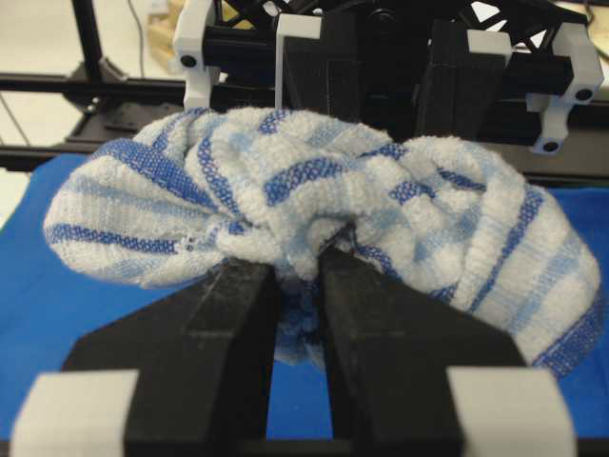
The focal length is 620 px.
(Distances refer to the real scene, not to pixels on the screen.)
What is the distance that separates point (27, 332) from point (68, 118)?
535mm

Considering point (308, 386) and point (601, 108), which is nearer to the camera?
point (308, 386)

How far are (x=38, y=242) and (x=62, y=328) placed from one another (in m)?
0.125

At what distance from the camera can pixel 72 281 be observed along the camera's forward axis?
54.9 cm

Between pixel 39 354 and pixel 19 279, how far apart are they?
99mm

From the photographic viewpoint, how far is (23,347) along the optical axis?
0.488 meters

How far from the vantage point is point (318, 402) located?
45.0 centimetres

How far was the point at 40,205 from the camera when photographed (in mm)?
638

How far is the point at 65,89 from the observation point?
0.953 m

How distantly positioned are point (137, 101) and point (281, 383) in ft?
1.991

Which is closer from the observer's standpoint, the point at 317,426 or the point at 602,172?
the point at 317,426

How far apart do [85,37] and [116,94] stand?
91 mm

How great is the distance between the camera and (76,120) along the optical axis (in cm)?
93.9

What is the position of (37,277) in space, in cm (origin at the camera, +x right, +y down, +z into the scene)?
(-23.5, 3.5, 55.2)

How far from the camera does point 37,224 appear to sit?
615mm

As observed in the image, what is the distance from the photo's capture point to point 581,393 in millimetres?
455

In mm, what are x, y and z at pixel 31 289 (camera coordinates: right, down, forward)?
(-235, 45, 540)

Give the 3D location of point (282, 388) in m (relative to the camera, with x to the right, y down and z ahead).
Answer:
(-0.014, 0.112, 0.459)

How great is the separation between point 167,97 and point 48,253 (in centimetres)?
41.2

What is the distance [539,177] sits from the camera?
685 millimetres

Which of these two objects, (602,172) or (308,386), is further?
(602,172)
